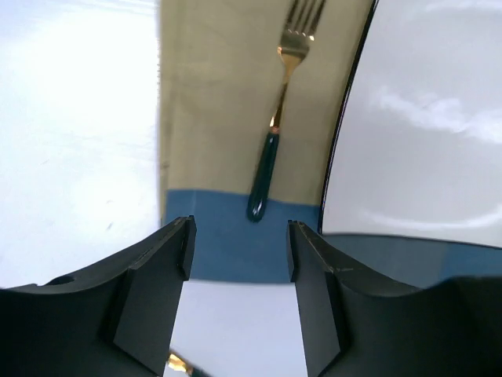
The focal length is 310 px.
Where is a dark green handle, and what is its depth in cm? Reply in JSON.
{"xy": [256, 203], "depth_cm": 27.7}
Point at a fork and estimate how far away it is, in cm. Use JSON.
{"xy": [303, 15], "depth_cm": 22.3}
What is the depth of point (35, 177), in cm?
26.0
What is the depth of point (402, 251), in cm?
30.8
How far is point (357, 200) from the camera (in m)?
0.27
